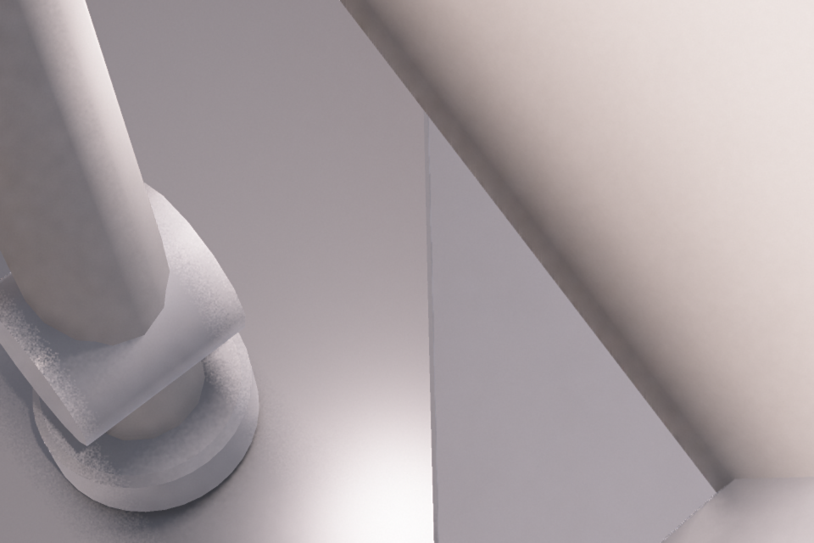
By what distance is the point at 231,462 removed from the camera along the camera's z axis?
0.72m

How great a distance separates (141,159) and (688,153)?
67.8cm

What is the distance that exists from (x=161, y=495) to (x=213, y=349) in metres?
0.08

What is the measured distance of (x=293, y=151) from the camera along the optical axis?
2.674 ft

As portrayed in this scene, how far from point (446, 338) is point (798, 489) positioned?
1291 mm

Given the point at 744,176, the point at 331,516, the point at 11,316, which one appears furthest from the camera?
the point at 331,516

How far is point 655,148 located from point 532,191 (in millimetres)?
17

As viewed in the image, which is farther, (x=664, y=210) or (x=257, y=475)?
(x=257, y=475)

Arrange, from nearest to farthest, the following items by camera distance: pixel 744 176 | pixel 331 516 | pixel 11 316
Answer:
pixel 744 176 → pixel 11 316 → pixel 331 516

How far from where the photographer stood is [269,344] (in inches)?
30.04

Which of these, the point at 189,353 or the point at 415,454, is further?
the point at 415,454

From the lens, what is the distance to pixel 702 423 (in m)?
0.17

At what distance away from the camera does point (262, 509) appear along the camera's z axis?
0.72 m

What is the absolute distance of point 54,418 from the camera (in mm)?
710

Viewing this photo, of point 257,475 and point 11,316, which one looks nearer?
point 11,316

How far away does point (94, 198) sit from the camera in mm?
546

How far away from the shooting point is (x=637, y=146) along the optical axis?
0.527ft

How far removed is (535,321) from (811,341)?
130.2cm

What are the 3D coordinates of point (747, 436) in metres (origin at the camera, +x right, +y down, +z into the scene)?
(0.034, 0.017, 0.168)

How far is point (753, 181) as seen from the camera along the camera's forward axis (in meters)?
0.16

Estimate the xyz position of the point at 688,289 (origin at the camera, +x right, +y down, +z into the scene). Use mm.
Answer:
(28, 2, 163)

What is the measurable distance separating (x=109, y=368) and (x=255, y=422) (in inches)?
4.72

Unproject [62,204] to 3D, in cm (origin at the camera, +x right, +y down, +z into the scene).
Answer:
(-11.2, -2.2, 54.0)
